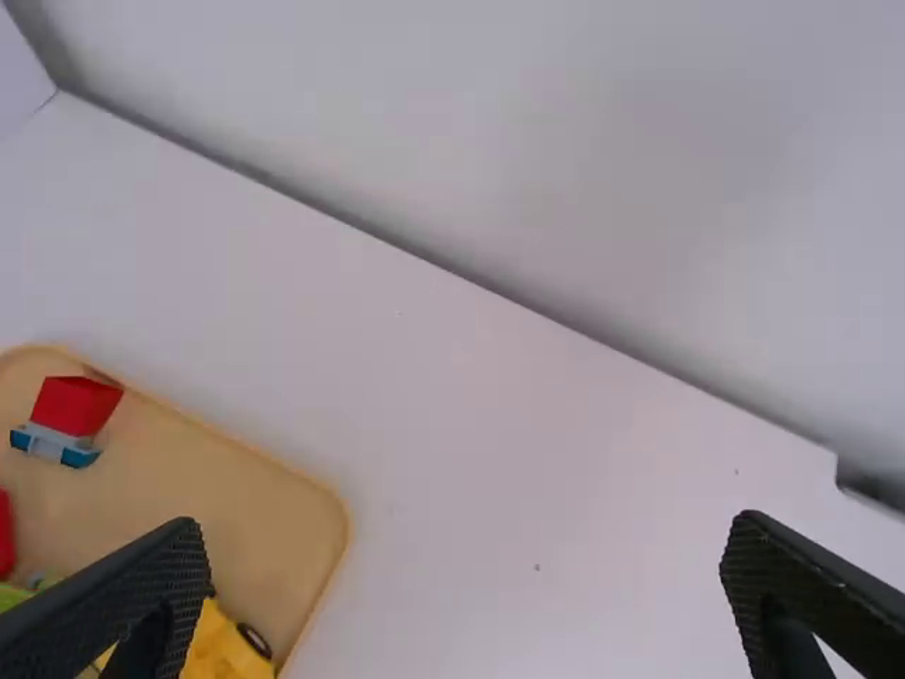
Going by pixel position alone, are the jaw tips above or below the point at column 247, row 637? In the 2D image, the jaw tips are above the point at column 247, row 637.
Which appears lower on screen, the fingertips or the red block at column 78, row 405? The fingertips are lower in the image.
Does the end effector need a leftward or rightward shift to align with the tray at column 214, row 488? Left.
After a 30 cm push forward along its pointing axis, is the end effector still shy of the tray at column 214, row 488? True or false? false
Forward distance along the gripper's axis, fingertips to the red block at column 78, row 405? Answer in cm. The red block at column 78, row 405: 22.2 cm.
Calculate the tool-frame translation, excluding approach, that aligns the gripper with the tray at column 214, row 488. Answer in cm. The sideways and vertical offset from the gripper's axis to the tray at column 214, row 488 is 16.4 cm left and 17.0 cm down.
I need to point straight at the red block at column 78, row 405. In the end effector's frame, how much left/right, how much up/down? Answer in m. The gripper should go 0.243 m left and 0.113 m down.
